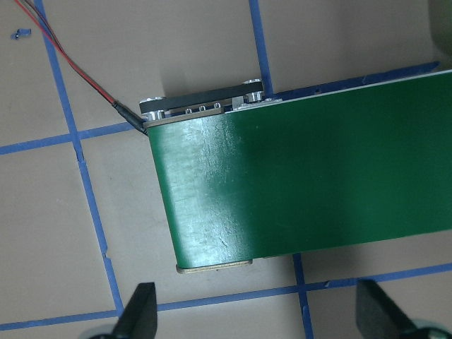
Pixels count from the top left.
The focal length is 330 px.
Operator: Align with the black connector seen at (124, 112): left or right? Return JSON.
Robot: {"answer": "left"}
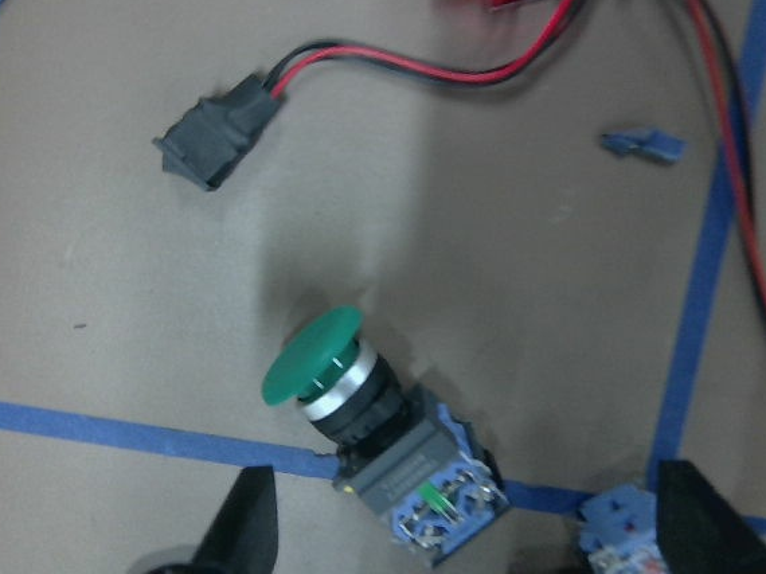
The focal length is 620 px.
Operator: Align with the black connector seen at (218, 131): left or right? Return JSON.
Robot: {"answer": "left"}
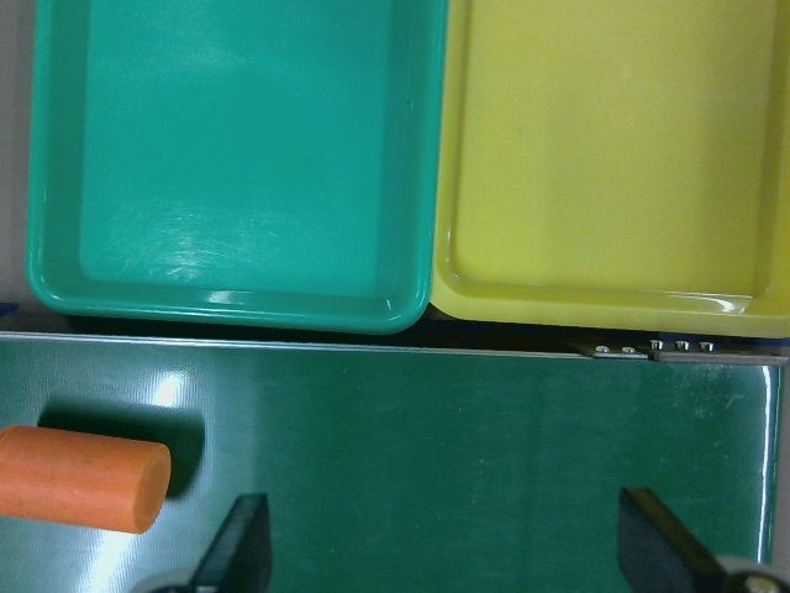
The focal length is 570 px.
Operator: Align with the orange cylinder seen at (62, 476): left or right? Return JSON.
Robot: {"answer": "left"}
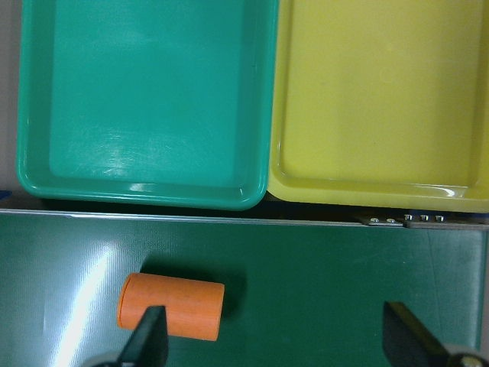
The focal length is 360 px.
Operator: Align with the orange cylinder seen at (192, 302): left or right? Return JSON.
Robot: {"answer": "left"}
